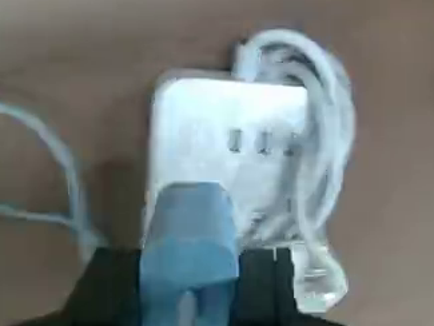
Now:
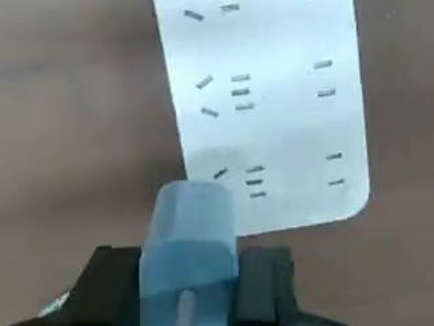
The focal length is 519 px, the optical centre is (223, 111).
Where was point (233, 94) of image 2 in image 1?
out of view
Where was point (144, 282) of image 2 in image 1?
moved
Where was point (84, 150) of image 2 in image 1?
out of view
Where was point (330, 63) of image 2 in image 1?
out of view
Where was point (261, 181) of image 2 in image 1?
out of view
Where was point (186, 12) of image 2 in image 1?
out of view
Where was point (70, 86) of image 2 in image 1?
out of view
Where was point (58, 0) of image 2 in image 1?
out of view
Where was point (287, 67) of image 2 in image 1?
out of view
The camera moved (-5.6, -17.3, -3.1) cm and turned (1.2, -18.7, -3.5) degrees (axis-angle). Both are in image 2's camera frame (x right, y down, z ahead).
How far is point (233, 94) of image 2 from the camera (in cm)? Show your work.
Match in image 1: out of view, so can't triangulate
Depth by eye: about 22.0 cm
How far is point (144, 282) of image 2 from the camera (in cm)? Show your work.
Match in image 1: it moved, so can't triangulate
Depth by eye: about 13.1 cm
